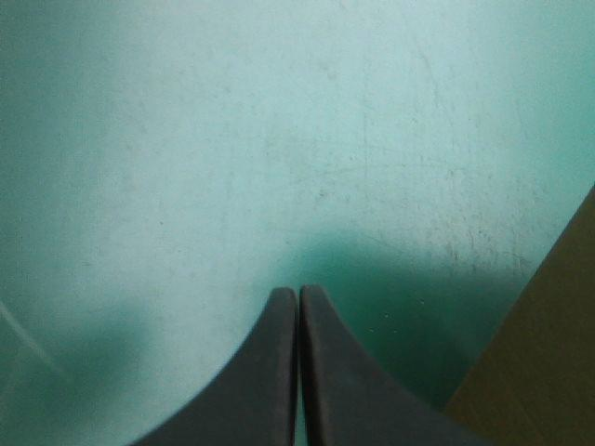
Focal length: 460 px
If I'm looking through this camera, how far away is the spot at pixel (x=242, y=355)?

0.084 m.

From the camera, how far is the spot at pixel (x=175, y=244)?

0.218 m.

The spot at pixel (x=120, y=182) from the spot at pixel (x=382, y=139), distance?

0.164 m.

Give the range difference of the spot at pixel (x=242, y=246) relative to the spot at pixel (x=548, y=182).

-0.142 m.

